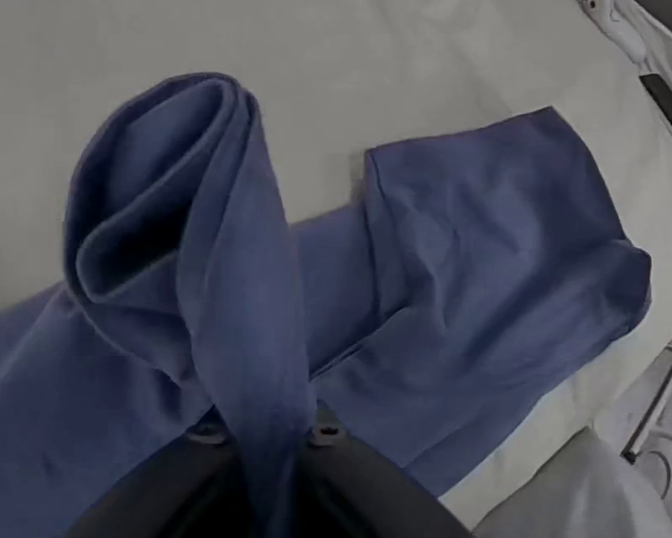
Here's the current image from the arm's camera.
How much distance separates the camera from the spot at 18,165?
a: 0.206 m
b: 0.328 m
c: 0.081 m
d: 0.130 m
a
depth of the spot at 23,103
a: 0.220 m
b: 0.340 m
a
Let me know the depth of the spot at 425,198.
a: 0.127 m
b: 0.061 m
c: 0.267 m
d: 0.559 m
c
The spot at 564,390 — depth?
a: 0.281 m
b: 0.174 m
c: 0.452 m
a
How far is the spot at 411,305 located from the spot at 23,103?
a: 0.052 m
b: 0.112 m
c: 0.524 m
d: 0.242 m
d
What's the depth to the spot at 122,59?
a: 0.256 m
b: 0.121 m
a
What's the depth of the spot at 35,16 in this frame?
a: 0.159 m
b: 0.245 m
b
Guess how far the spot at 411,305 is from the lens.
a: 0.052 m
b: 0.236 m
c: 0.025 m
d: 0.111 m
b
